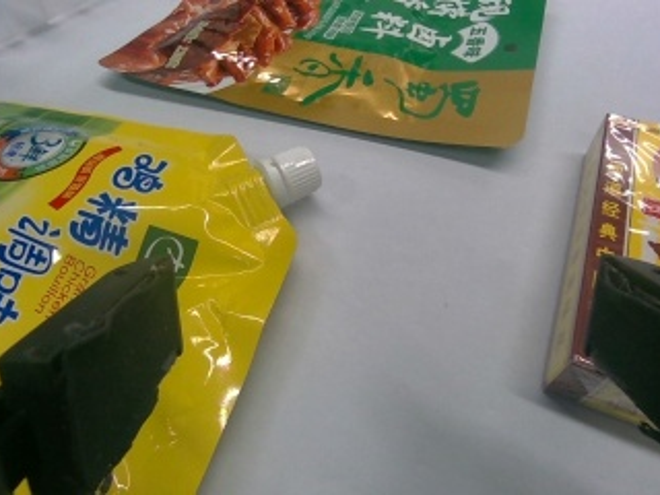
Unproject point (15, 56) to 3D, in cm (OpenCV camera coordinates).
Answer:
(-19.3, -11.7, 28.0)

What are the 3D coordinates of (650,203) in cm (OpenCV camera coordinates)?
(11.4, -1.6, 15.5)

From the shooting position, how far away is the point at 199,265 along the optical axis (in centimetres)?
15.8

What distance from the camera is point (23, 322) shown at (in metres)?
0.146

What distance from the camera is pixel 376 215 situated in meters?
0.190

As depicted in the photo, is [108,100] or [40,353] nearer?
[40,353]

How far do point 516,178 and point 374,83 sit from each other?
0.088 m

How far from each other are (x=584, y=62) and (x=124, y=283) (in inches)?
10.49

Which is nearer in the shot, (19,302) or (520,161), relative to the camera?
(19,302)

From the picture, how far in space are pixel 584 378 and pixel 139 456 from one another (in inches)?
5.24

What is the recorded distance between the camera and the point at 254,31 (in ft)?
0.856

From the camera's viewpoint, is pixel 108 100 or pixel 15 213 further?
pixel 108 100

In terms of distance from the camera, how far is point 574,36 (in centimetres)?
26.0

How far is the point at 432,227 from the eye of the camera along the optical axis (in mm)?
185

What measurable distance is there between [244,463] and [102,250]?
86 millimetres

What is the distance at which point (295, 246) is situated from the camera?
0.171 metres

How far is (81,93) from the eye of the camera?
25.4 cm

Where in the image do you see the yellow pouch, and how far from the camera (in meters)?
(102, 217), 0.162 meters
